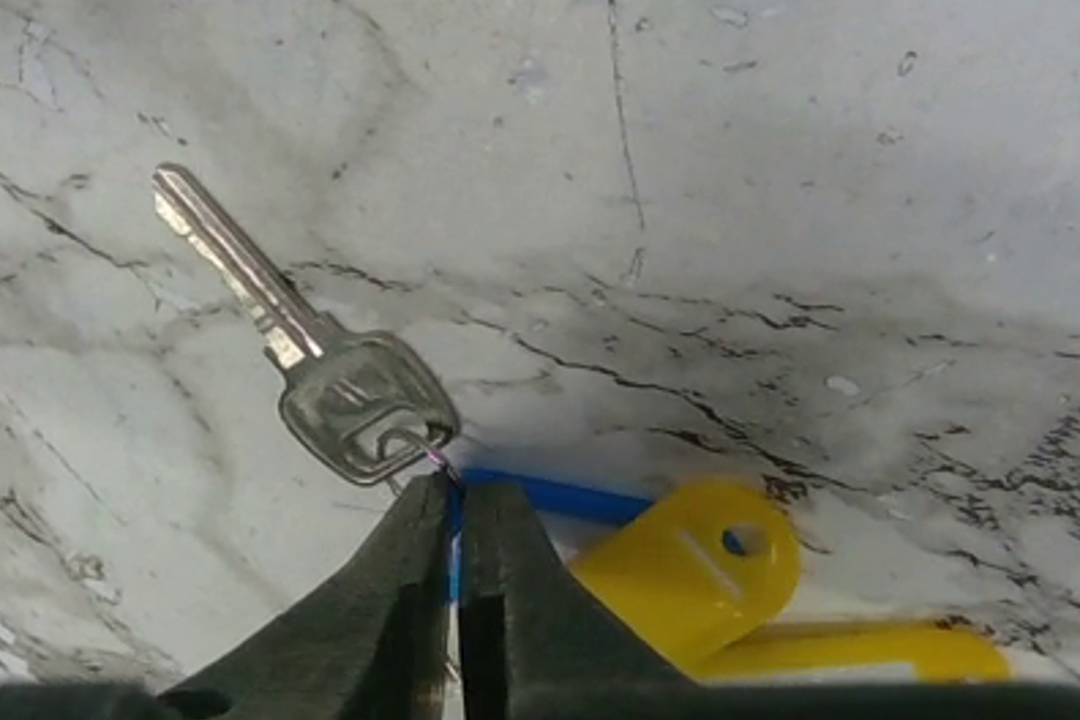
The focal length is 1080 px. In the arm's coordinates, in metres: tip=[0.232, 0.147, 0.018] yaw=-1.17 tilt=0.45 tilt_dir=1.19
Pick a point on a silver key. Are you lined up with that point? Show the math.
Silver key: pixel (355, 385)
Where the gripper would land: (475, 467)
Gap right in the image ≈ -0.014 m
Gap up in the image ≈ 0.015 m
Image right, in the arm's axes = (cos(yaw), sin(yaw)) = (cos(-1.17), sin(-1.17)) = (0.390, -0.921)
Image up, in the arm's axes = (-sin(yaw), cos(yaw)) = (0.921, 0.390)
Move = gap right * image right + gap up * image up = -0.014 * (0.390, -0.921) + 0.015 * (0.921, 0.390) = (0.008, 0.019) m
Target = tip + move = (0.232, 0.147) + (0.008, 0.019) = (0.240, 0.166) m
Length of the move = sqrt(0.008^2 + 0.019^2) = 0.021 m
Lined up (within 0.02 m)? 0.021 >= 0.02, so no
